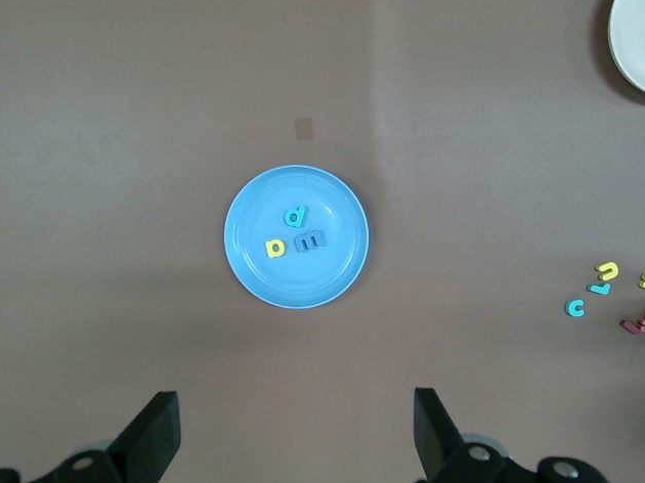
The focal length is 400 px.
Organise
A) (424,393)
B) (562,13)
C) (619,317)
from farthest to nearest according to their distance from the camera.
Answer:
(619,317), (562,13), (424,393)

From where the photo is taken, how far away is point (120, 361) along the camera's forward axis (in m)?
0.595

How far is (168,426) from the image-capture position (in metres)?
0.139

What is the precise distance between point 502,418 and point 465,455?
57.8 cm

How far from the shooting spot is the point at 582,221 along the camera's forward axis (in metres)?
0.556

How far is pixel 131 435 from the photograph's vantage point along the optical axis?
11.7 cm

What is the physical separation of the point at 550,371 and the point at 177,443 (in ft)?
1.946

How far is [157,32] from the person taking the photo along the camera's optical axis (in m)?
0.545

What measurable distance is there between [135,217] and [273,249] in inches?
8.14

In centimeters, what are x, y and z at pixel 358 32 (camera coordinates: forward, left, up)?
(53.8, -4.9, 28.4)

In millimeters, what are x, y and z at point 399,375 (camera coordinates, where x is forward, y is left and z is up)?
(586, -115, -199)

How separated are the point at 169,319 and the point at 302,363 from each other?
208 mm

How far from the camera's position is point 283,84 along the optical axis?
547 mm

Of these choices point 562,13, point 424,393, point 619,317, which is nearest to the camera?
point 424,393

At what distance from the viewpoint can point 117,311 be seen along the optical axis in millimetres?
587

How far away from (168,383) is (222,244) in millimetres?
231

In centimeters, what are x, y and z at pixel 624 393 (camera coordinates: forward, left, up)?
(58.0, -44.8, -22.6)

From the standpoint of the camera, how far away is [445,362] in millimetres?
582

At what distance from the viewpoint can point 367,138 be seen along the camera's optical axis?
55.2 cm

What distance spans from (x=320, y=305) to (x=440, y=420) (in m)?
0.459

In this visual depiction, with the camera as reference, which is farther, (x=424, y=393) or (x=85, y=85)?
(x=85, y=85)
